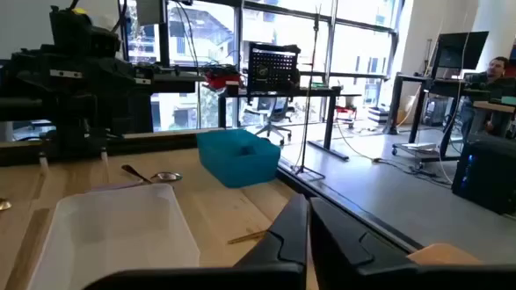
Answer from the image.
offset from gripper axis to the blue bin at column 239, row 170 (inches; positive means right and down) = -4.0, 6.2
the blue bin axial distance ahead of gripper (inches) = 15.8
